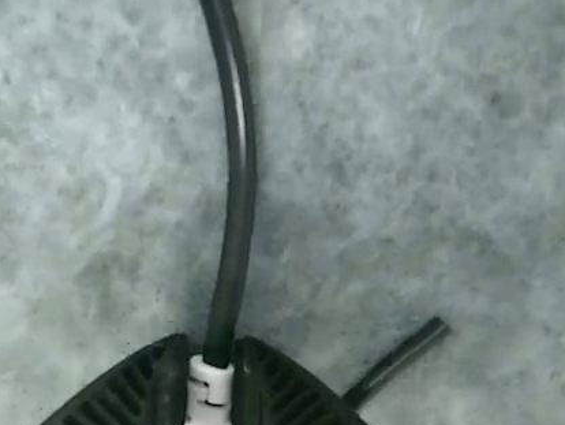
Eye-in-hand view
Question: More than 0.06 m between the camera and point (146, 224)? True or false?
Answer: true

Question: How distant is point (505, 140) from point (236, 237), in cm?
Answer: 5.3

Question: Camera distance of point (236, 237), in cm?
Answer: 11.5

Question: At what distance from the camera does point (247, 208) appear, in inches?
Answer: 4.5

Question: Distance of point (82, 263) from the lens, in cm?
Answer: 12.0

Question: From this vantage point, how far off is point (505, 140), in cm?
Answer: 12.0

